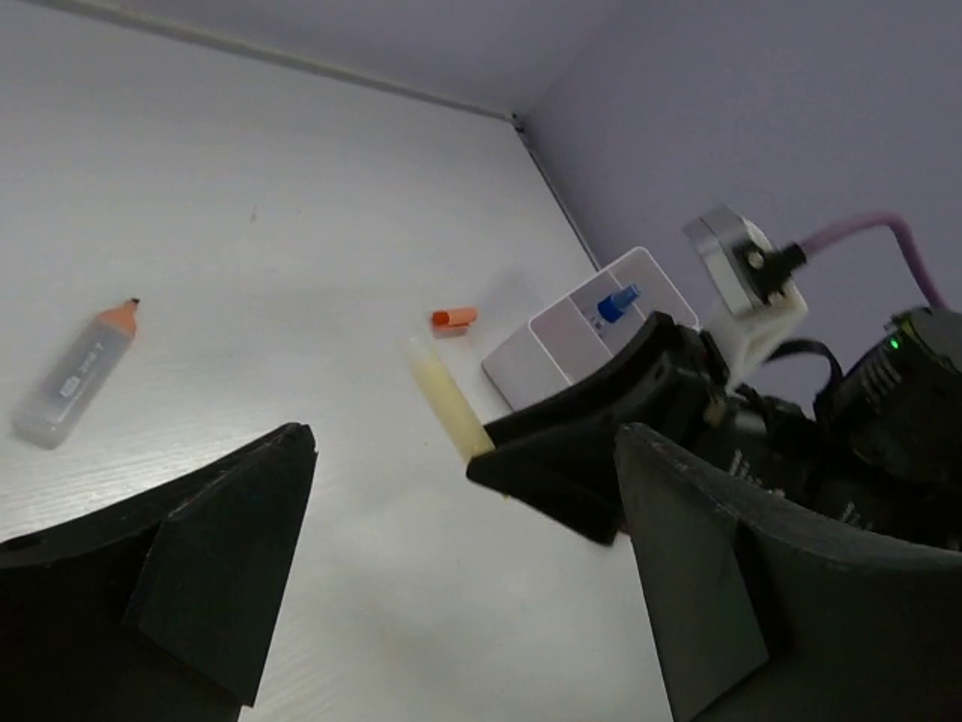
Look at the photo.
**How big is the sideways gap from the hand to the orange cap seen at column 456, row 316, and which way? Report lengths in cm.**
left 1.9 centimeters

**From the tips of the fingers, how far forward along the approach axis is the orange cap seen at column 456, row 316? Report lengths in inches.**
11.3 inches

